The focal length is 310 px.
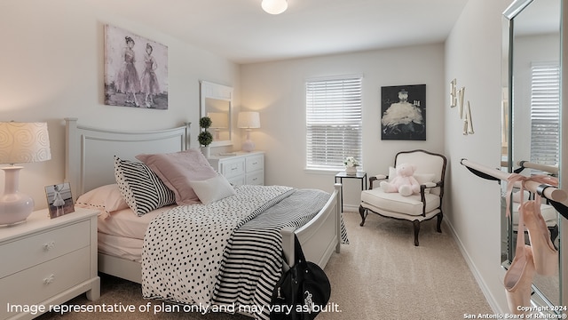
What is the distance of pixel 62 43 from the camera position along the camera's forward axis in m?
2.63

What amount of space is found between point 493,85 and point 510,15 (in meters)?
0.52

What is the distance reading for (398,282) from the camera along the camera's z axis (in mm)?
2504

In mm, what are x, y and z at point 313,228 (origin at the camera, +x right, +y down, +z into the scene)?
(214, 495, 2215)

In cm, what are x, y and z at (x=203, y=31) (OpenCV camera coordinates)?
(-94, -150, 360)

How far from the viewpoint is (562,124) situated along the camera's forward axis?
1.14 meters

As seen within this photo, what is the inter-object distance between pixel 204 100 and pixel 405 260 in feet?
10.6

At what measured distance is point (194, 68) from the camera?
420 centimetres

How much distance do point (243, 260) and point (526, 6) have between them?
1.94 meters

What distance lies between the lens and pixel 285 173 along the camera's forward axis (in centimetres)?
516

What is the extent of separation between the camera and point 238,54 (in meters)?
4.66

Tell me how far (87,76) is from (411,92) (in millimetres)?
3892

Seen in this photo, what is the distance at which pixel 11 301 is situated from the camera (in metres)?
1.79

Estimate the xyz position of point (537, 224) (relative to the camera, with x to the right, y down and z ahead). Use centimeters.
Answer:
(94, 24, 115)

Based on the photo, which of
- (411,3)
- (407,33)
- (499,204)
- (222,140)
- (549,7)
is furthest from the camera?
(222,140)

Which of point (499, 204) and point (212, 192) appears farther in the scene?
point (212, 192)

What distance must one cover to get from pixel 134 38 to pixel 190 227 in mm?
2329

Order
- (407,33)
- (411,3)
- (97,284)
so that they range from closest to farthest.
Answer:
(97,284), (411,3), (407,33)

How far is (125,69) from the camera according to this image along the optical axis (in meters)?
3.18

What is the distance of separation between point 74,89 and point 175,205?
1.39 metres

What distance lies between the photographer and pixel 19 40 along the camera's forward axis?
2332 mm

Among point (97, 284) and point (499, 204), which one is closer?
point (499, 204)

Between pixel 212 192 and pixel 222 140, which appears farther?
pixel 222 140
